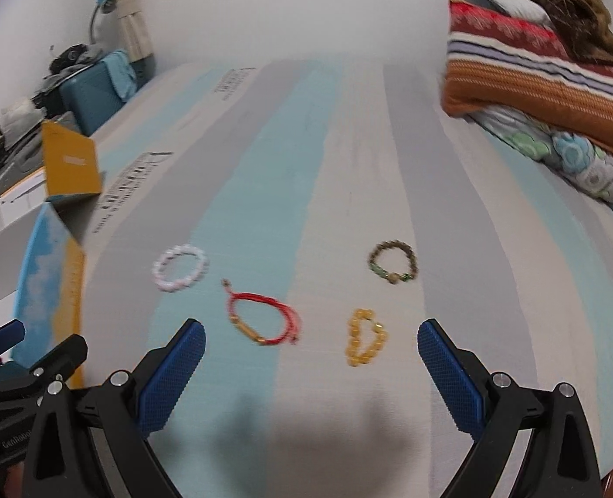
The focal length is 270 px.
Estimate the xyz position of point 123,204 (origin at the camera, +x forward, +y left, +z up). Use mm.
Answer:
(402, 332, 81)

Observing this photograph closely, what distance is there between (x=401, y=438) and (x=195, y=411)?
0.625ft

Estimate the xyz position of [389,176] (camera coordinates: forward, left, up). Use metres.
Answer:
(0.430, -0.141, 0.123)

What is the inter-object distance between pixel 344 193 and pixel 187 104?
25.68 inches

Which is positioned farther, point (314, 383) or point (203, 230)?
point (203, 230)

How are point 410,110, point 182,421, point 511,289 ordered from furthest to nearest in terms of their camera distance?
point 410,110
point 511,289
point 182,421

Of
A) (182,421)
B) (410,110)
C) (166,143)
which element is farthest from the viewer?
(410,110)

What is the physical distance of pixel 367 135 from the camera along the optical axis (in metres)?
0.530

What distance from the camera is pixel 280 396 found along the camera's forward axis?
0.709 feet

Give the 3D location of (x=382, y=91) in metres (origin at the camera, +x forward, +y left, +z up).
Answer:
(0.700, -0.231, 0.484)

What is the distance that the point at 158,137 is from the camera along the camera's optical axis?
0.575 metres

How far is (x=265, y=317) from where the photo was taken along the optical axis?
0.264 meters

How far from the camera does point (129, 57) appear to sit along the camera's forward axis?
0.753 meters

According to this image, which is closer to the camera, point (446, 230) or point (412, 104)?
point (446, 230)

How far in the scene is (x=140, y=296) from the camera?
28.0 centimetres

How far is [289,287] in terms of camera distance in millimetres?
288

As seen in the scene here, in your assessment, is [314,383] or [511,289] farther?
[511,289]

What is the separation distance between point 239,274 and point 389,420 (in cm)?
22.1

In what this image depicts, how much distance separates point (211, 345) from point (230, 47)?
1.175 m

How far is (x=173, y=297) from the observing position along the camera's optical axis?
0.279 m

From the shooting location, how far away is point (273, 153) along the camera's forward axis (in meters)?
0.480

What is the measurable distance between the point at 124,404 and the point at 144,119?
887mm

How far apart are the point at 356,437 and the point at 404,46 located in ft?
3.894
